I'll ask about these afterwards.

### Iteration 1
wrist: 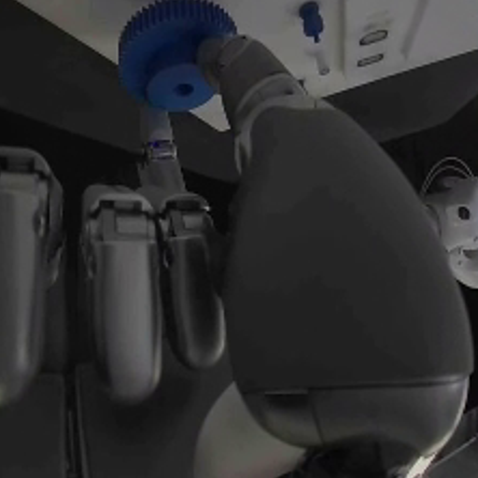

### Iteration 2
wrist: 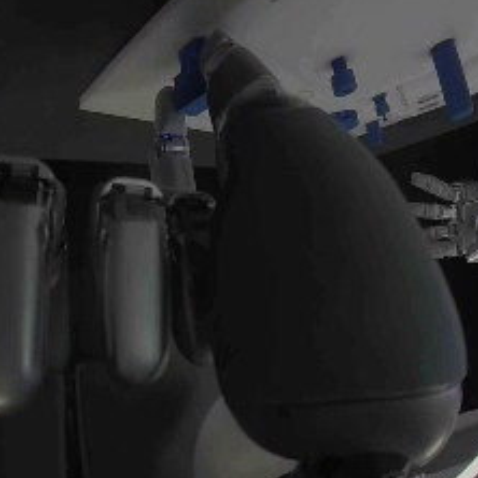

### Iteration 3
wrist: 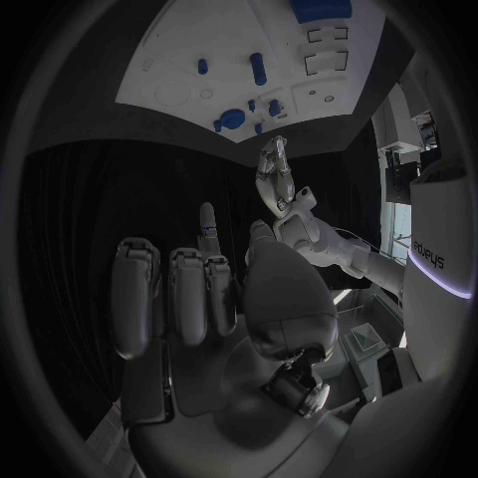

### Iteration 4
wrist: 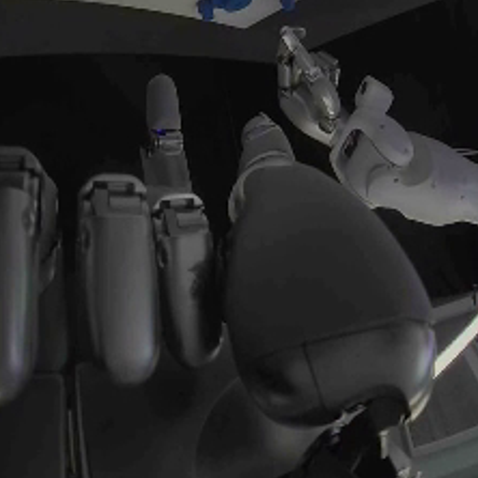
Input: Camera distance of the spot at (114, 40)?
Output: 33.0 centimetres.
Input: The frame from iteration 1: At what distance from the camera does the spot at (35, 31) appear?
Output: 12.8 centimetres.
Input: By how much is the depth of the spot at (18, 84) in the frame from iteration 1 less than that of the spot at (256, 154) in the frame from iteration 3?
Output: 43.9 centimetres.
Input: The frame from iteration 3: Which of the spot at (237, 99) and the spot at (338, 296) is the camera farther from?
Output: The spot at (338, 296).
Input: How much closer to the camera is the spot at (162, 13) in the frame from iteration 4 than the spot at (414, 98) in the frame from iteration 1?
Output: 6.7 centimetres.
